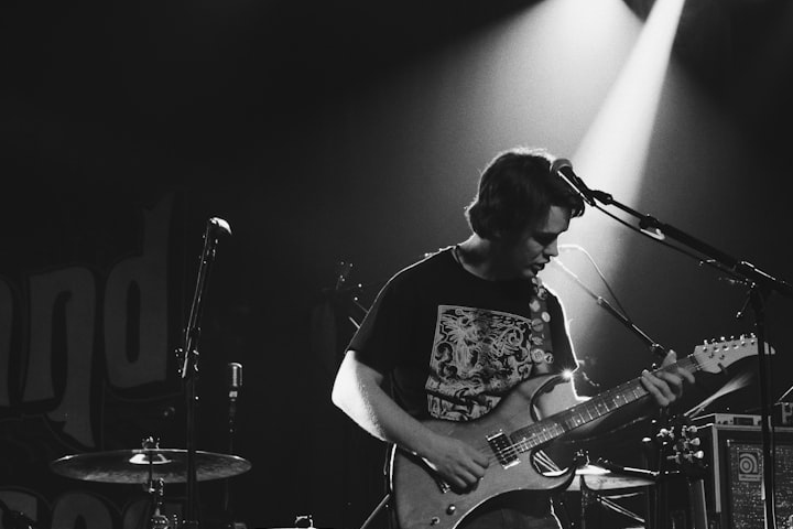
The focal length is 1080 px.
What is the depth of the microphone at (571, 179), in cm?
321.3
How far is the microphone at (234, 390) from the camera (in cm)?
570.7
